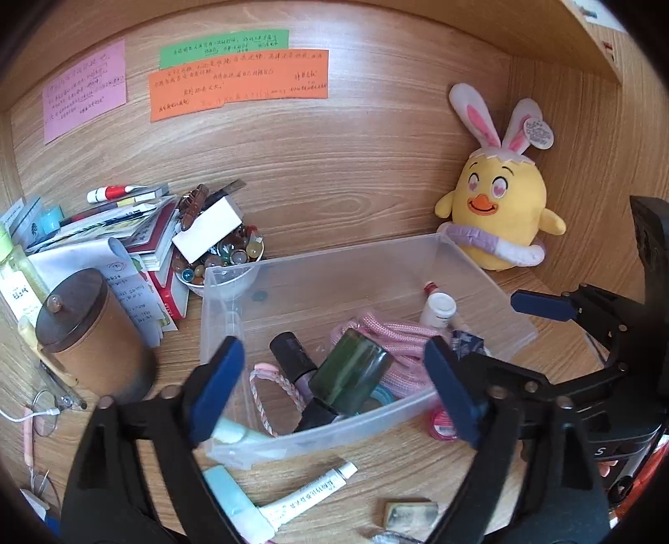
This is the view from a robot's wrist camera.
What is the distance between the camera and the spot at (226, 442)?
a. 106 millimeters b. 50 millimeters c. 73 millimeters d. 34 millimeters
a

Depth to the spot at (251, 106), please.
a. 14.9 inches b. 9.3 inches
b

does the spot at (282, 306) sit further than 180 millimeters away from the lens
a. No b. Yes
b

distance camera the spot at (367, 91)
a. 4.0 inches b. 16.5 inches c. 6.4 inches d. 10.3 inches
d

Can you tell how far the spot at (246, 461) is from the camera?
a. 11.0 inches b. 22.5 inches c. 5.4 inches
c

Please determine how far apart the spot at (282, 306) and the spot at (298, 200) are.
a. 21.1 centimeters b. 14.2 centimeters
b

